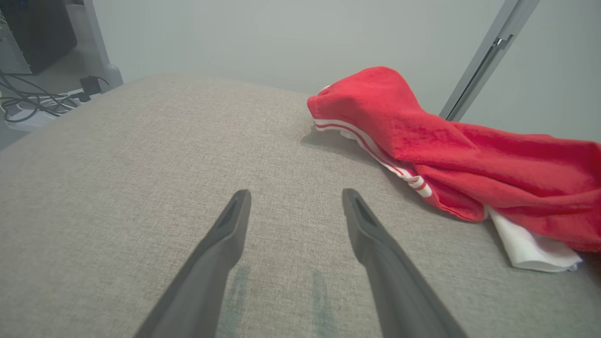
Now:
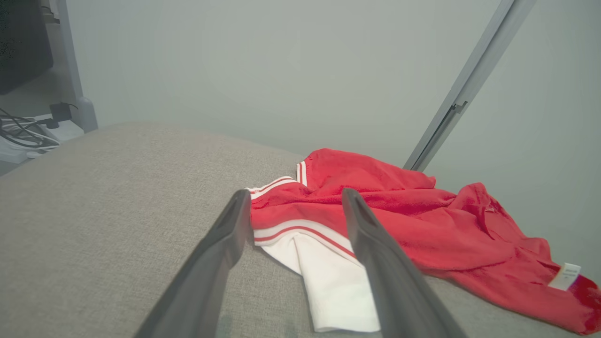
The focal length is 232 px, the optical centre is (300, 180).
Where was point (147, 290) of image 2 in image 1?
[194, 200]
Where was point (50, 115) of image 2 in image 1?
[82, 89]
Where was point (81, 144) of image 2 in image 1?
[115, 91]
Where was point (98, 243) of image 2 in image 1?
[143, 164]
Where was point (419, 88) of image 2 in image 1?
[457, 22]
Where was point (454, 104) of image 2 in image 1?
[498, 39]
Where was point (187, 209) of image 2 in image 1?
[223, 137]
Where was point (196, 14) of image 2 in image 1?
out of view
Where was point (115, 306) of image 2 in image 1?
[165, 213]
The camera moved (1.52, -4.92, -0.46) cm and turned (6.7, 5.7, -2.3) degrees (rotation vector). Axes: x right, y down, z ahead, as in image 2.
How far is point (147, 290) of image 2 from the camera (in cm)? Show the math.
Same point in image 1: (194, 200)
Lens distortion: small
With the camera's turn undone = (194, 200) rotated by (-6.7, -5.7, 2.3) degrees = (161, 224)
Disparity in y = 224 - 290 = -66 px
Pixels from centre = 224 - 180 = 44 px
Depth = (focal length * move down - pixels from centre * move ahead) / disparity = (232 * (-4.92) - 44 * (-0.46)) / (-66) = (-1141.44 - (-20.24)) / (-66) = -1121.2 / (-66) = 17.0 cm
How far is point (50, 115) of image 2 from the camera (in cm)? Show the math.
Same point in image 1: (82, 89)
Lens distortion: too large to triangulate
Depth: about 82.5 cm
